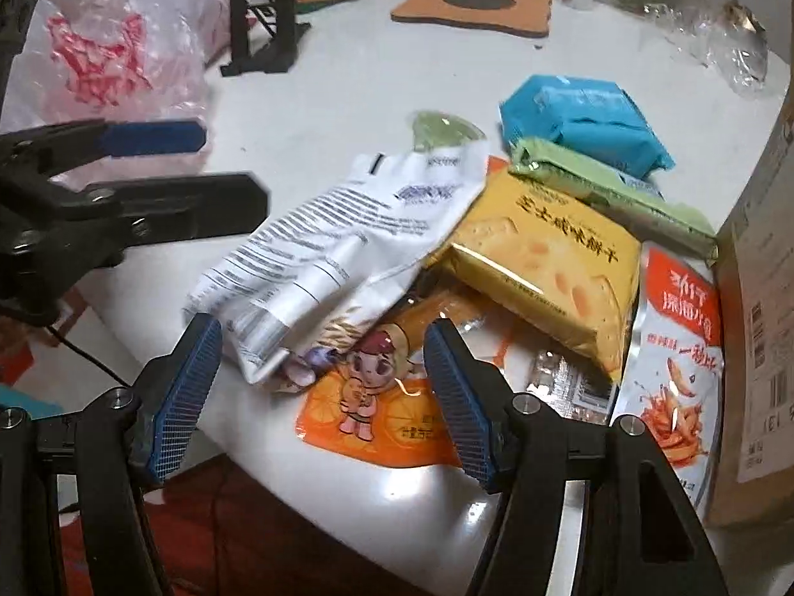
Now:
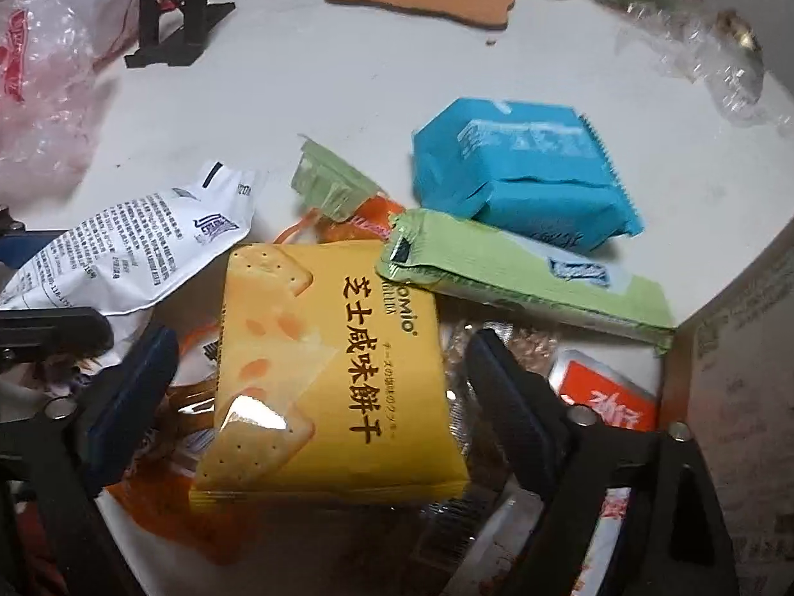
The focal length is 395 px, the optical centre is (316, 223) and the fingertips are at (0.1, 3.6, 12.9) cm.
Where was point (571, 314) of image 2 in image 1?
[640, 212]
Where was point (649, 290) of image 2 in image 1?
[692, 213]
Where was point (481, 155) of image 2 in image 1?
[552, 107]
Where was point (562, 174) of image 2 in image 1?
[610, 118]
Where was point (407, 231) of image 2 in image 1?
[525, 144]
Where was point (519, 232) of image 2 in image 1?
[588, 155]
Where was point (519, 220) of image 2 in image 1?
[587, 149]
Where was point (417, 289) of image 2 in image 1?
[541, 185]
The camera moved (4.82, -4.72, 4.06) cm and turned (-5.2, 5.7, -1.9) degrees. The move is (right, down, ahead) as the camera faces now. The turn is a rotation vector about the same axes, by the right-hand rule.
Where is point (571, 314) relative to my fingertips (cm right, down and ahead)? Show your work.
Same point in image 1: (640, 212)
Lens distortion: too large to triangulate
Estimated depth ≈ 11.7 cm
Right of the camera ≈ 9.1 cm
Down from the camera ≈ 3.3 cm
From the fingertips = (right, down, depth) - fingertips = (9.1, 3.3, 11.7) - (0.1, 3.6, 12.9) = (9.0, -0.3, -1.2) cm
Would closing now pinch that exact spot? no
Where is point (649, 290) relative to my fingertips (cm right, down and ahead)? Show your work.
Same point in image 1: (692, 213)
Lens distortion: too large to triangulate
Estimated depth ≈ 12.1 cm
Right of the camera ≈ 14.1 cm
Down from the camera ≈ 2.9 cm
From the fingertips = (right, down, depth) - fingertips = (14.1, 2.9, 12.1) - (0.1, 3.6, 12.9) = (14.0, -0.7, -0.8) cm
Would closing now pinch that exact spot? no
